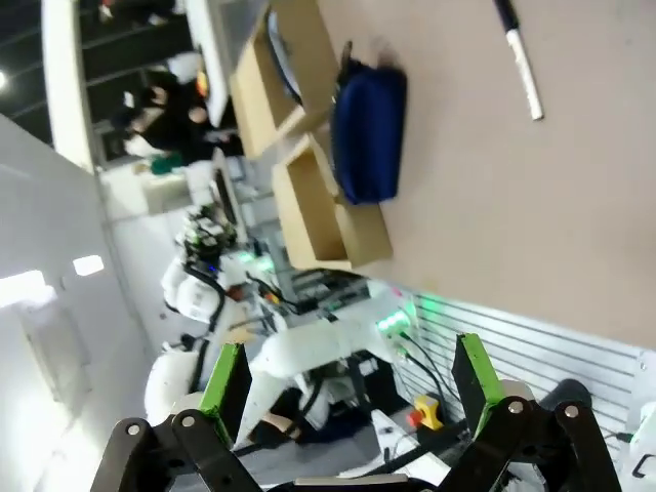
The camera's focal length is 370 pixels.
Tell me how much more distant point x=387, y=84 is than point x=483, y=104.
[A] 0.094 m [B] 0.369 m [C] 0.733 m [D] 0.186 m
[A]

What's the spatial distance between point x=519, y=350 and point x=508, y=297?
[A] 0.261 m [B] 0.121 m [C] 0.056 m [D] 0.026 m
[A]

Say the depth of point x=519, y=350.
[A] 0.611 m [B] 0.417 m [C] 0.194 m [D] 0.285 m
[A]

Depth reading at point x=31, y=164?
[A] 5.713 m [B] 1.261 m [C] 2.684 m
[C]

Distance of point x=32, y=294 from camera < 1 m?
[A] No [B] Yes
[A]

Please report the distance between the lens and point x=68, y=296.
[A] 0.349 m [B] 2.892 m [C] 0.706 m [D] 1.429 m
[B]

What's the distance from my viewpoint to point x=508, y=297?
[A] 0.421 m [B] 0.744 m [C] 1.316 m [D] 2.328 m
[A]

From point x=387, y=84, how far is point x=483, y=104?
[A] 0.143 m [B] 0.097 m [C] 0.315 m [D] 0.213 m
[A]

